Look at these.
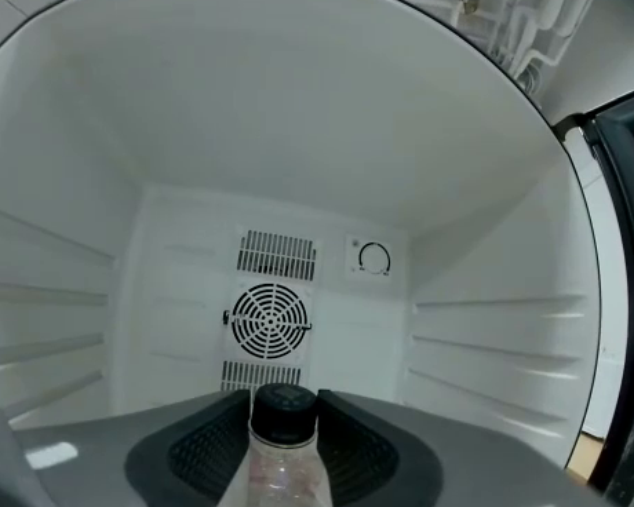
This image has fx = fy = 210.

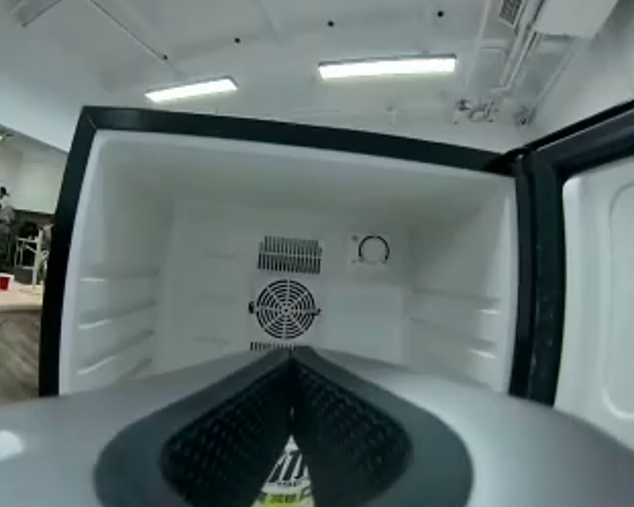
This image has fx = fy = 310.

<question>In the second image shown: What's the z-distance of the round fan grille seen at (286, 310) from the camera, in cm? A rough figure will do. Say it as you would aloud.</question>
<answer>Forty-three centimetres</answer>
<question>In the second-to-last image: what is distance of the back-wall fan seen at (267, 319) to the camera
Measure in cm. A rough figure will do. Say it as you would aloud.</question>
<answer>Twenty-one centimetres</answer>
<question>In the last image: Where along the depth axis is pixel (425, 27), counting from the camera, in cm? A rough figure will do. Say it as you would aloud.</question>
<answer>Two hundred forty-six centimetres</answer>
